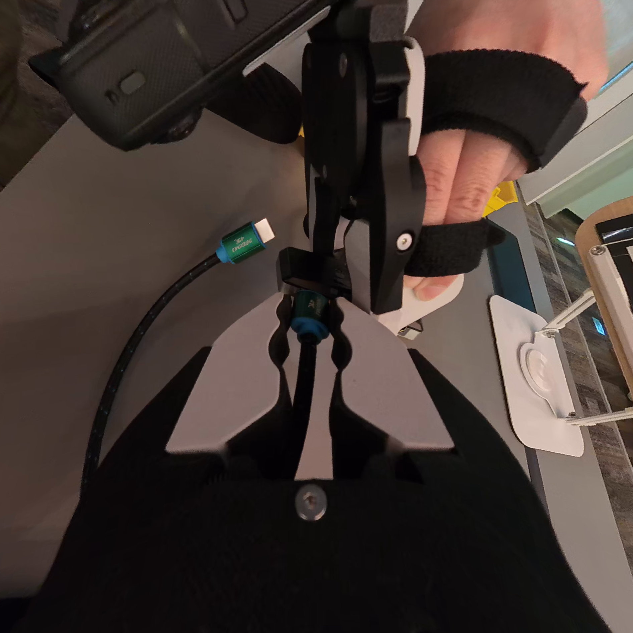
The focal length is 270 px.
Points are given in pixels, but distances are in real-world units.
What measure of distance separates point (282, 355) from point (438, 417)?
0.058 m

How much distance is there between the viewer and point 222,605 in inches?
1.54

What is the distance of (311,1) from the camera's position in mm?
72

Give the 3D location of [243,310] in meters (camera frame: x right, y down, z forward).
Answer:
(-0.068, -0.005, 0.246)

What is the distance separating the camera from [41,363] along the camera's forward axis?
6.78 inches

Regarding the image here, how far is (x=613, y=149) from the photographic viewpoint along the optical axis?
90.07 inches

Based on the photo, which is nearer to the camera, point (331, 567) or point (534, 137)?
point (331, 567)

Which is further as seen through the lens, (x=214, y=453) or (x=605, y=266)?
(x=605, y=266)

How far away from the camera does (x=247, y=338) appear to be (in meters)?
0.099

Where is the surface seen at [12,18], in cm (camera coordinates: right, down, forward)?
(-23.2, -22.6, 20.2)

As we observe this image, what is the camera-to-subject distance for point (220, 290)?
243 millimetres

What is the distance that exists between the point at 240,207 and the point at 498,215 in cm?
55.6

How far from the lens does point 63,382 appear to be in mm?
174

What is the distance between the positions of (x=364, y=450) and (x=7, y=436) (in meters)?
0.213

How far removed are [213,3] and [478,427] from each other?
12.6 cm

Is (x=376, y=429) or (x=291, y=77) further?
(x=291, y=77)

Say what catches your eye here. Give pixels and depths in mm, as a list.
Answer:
- switch (305, 269): 154 mm
- black strap (476, 92): 86 mm
- blue collar (309, 328): 121 mm

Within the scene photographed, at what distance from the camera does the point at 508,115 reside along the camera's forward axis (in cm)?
8.7
